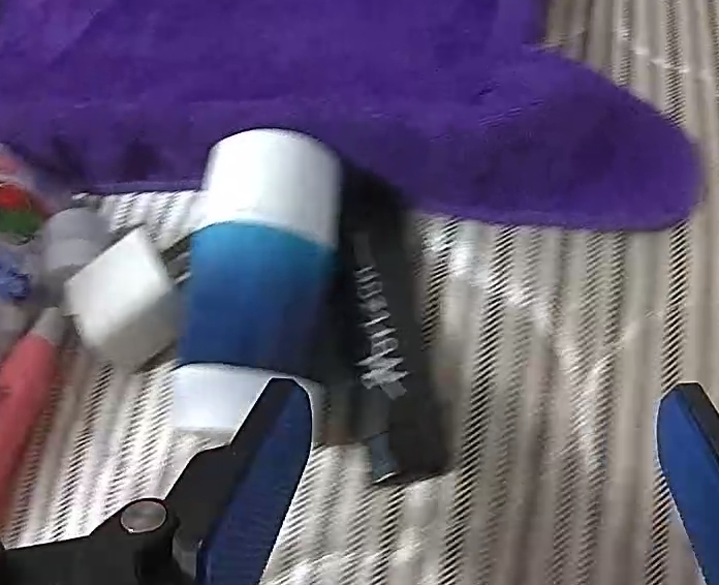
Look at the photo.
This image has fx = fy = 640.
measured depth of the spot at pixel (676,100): 18.0 cm.
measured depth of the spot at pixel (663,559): 12.7 cm.
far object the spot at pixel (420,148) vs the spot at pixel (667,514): The spot at pixel (420,148).
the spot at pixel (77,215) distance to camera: 18.9 cm.
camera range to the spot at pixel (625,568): 12.9 cm.
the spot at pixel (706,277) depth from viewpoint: 15.4 cm.
